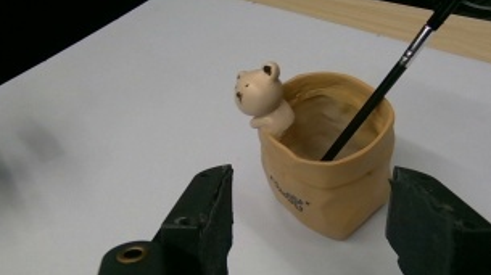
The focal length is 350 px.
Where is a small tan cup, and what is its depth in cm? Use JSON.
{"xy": [332, 193], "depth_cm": 18.5}
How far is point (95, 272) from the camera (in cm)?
25.1
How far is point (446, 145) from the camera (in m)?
0.250
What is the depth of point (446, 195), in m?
0.082
